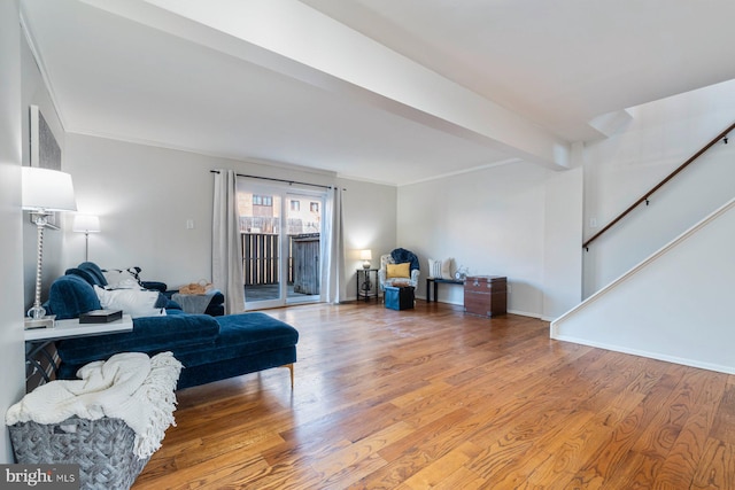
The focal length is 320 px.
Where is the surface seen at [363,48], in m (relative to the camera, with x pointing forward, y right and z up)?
(2.23, -0.03, 1.35)

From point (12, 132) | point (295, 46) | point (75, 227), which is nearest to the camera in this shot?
point (12, 132)

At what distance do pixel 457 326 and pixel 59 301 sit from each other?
4048mm

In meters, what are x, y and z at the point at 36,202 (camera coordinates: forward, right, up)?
(1.62, -1.66, 0.21)

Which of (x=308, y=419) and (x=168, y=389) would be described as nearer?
(x=168, y=389)

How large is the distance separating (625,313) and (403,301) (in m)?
3.07

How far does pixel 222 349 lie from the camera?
7.36ft

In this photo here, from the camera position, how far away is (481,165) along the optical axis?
18.7ft

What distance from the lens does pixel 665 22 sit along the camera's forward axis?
2.10 meters

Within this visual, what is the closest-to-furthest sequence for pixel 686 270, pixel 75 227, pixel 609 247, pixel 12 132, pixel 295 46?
1. pixel 12 132
2. pixel 295 46
3. pixel 686 270
4. pixel 75 227
5. pixel 609 247

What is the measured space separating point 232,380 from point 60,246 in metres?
2.61

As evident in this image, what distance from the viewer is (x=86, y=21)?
6.75 ft

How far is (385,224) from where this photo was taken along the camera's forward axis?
7.14 metres

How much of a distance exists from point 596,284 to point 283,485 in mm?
4651

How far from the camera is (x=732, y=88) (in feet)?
11.7

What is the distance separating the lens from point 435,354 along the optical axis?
3.31 m

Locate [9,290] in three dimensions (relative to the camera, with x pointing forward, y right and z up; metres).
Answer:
(1.29, -1.42, -0.18)

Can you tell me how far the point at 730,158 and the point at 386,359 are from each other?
428 cm

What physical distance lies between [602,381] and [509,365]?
27.7 inches

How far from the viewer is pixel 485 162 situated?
5.51 metres

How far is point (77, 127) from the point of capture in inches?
155

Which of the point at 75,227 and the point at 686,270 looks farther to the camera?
the point at 75,227

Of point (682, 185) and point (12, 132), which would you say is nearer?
point (12, 132)
